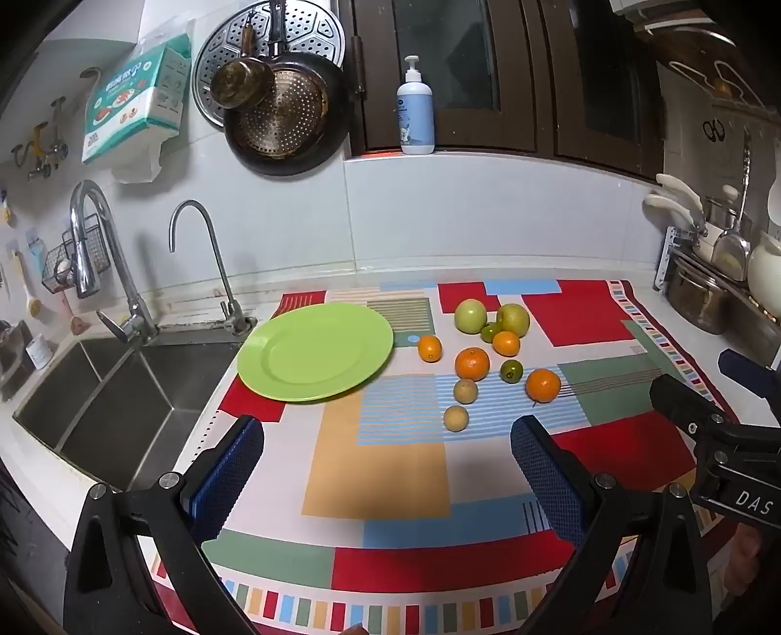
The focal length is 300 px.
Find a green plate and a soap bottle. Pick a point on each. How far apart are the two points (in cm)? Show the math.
Green plate: pixel (316, 351), depth ≈ 41.1 cm
Soap bottle: pixel (413, 95), depth ≈ 37.6 cm
Difference in the image plane ≈ 43.4 cm
Depth difference = 41.1 - 37.6 = 3.5 cm
Total distance = √(difference in the image plane² + depth difference²) = √(43.4² + 3.5²) = 43.5 cm
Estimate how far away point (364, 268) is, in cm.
54.8
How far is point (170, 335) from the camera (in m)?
0.529
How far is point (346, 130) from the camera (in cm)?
40.2
